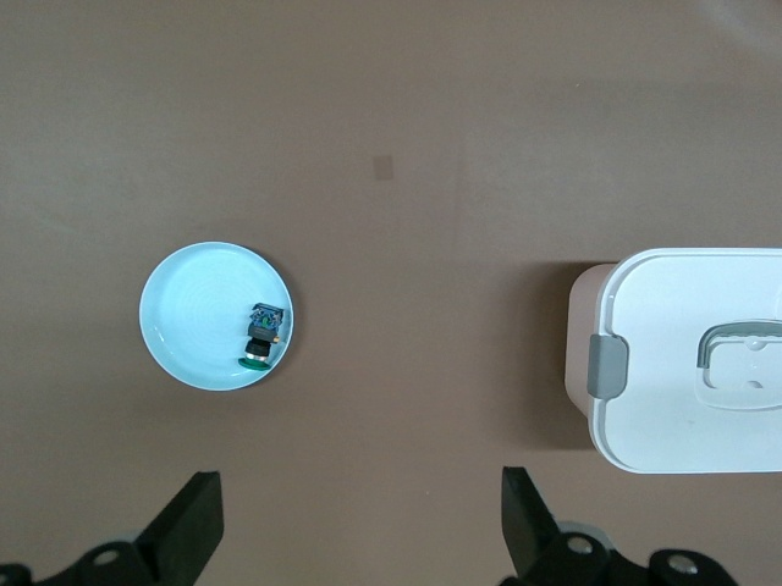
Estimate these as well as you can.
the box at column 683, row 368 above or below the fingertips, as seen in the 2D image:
above
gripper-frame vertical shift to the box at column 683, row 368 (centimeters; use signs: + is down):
4
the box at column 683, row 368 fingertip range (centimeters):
44
